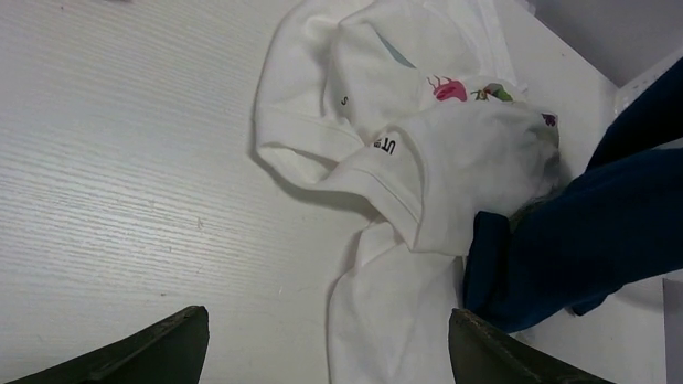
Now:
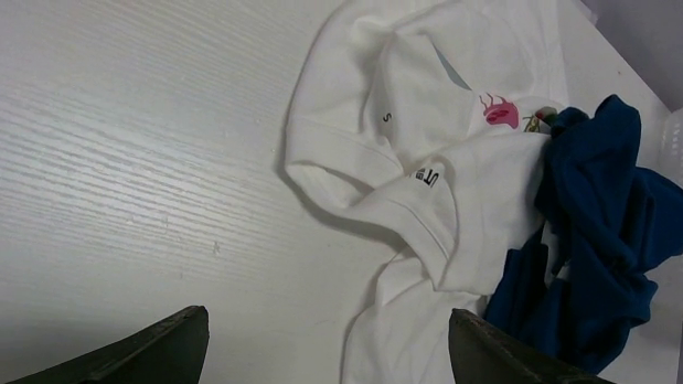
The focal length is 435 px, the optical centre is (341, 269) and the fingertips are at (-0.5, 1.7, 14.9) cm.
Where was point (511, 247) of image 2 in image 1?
[479, 209]
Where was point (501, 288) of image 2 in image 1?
[475, 252]
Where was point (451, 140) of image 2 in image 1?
[404, 113]
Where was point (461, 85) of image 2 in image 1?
[407, 65]
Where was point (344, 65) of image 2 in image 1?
[301, 59]
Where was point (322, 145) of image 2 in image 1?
[288, 129]
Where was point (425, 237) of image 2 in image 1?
[393, 202]
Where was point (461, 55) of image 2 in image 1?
[406, 42]
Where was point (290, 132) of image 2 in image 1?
[258, 119]
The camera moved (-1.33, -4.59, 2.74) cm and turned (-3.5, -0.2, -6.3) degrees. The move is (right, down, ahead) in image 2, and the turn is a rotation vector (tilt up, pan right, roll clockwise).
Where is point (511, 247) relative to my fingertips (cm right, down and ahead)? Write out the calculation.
Match in image 1: (479, 209)
Lens distortion: small
Corrected for the turn = (479, 209) rotated by (3.5, 0.2, 6.3) degrees = (489, 197)
Shift in y = 197 - 247 = -50 px
Pixels from centre = 197 - 269 = -72 px
Depth = (focal length × move down - pixels from centre × move ahead) / shift = (435 × (-4.59) - (-72) × 2.74) / (-50) = (-1996.65 - (-197.28)) / (-50) = -1799.37 / (-50) = 36.0 cm
Right of the camera = (x - centre x) × depth / focal length = (511 - 341) × 36.0 / 435 = 14.1 cm
Down from the camera = (y - centre y) × depth / focal length = (247 - 269) × 36.0 / 435 = -1.8 cm
Offset = (right, down, depth) - fingertips = (14.1, -1.8, 36.0) - (-0.5, 1.7, 14.9) = (14.6, -3.5, 21.1) cm
Would the fingertips close on that exact spot? no
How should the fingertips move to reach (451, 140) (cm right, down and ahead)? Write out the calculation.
Match in image 1: (404, 113)
Lens distortion: small
Corrected for the turn = (404, 113) rotated by (3.5, 0.2, 6.3) degrees = (426, 90)
Shift in y = 90 - 140 = -50 px
Pixels from centre = 90 - 269 = -179 px
Depth = (focal length × move down - pixels from centre × move ahead) / shift = (435 × (-4.59) - (-179) × 2.74) / (-50) = (-1996.65 - (-490.46)) / (-50) = -1506.19 / (-50) = 30.1 cm
Right of the camera = (x - centre x) × depth / focal length = (451 - 341) × 30.1 / 435 = 7.6 cm
Down from the camera = (y - centre y) × depth / focal length = (140 - 269) × 30.1 / 435 = -8.9 cm
Offset = (right, down, depth) - fingertips = (7.6, -8.9, 30.1) - (-0.5, 1.7, 14.9) = (8.1, -10.6, 15.2) cm
Would the fingertips close on that exact spot? no
